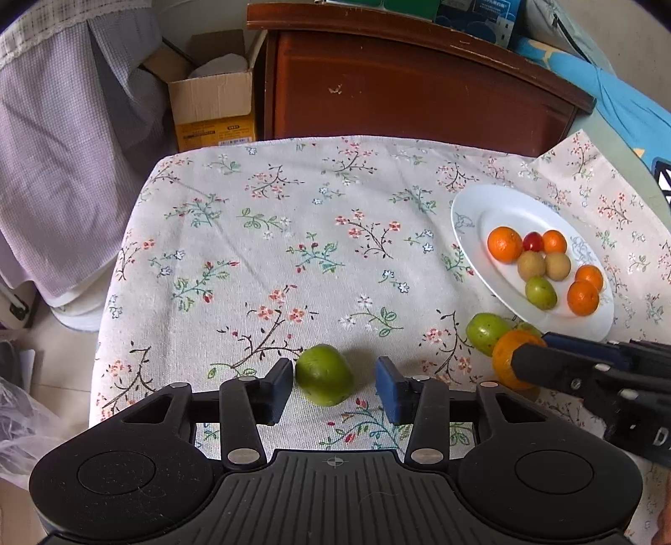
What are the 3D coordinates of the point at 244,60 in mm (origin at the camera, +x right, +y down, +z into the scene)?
(-174, -434, 457)

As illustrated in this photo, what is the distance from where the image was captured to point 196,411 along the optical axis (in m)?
0.086

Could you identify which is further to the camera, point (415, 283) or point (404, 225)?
point (404, 225)

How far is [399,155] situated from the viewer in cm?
32.9

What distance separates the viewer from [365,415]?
0.162 meters

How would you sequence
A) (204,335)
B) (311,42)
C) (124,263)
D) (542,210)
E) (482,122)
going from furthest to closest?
(482,122) > (542,210) > (311,42) > (124,263) > (204,335)

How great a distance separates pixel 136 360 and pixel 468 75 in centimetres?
42.0

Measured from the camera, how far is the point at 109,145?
0.296 meters

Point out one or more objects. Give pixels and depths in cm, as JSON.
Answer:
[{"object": "loose green fruit", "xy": [323, 374], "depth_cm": 14.2}]

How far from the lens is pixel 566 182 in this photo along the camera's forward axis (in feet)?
1.215

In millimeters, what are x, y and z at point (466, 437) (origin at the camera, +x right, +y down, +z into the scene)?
(76, 86, 159)

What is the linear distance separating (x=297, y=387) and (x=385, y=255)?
0.125 metres

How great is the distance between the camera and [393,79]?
0.283m

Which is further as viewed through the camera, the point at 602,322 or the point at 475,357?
the point at 602,322

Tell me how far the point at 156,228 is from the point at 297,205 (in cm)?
12.4

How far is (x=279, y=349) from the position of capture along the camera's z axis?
0.595 feet

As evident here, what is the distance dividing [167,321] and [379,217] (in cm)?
18.8

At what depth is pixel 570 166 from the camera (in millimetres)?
348
